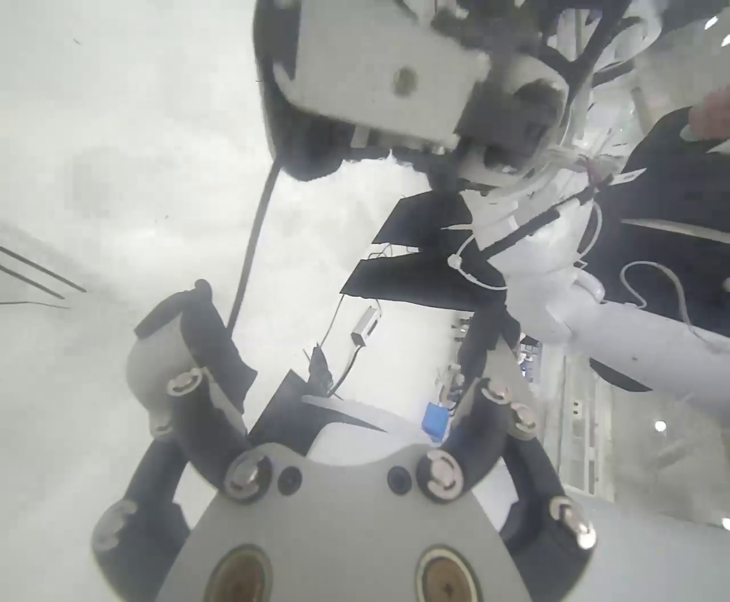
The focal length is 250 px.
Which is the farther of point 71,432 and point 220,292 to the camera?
point 220,292

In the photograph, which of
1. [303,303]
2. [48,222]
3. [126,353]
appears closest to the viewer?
[48,222]

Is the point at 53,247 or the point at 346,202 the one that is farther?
the point at 346,202

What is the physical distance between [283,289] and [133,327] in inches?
6.19

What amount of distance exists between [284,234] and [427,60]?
28.7 cm

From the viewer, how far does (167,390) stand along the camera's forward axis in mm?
78

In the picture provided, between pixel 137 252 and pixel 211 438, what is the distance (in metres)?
0.209

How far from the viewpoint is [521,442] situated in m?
0.076

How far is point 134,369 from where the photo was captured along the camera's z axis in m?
0.083

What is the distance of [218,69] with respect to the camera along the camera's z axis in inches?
9.41

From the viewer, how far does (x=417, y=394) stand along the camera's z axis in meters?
2.424

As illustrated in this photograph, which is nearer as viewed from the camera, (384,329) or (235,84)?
(235,84)

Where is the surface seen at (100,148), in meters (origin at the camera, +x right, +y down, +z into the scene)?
(-0.181, -0.109, 0.183)

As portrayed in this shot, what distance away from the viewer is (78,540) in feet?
0.648

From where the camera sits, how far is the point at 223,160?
0.831 ft

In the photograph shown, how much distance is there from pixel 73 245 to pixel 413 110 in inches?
9.46

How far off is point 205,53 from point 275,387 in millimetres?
358

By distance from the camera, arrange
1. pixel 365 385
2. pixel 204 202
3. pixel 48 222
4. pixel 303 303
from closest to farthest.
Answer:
pixel 48 222 → pixel 204 202 → pixel 303 303 → pixel 365 385

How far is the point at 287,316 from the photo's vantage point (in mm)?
344

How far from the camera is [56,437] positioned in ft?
0.597

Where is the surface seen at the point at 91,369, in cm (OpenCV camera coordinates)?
(-19.7, 5.3, 19.3)

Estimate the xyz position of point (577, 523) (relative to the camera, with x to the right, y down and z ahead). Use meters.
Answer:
(0.054, 0.054, 0.061)

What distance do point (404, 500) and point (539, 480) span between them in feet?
0.140
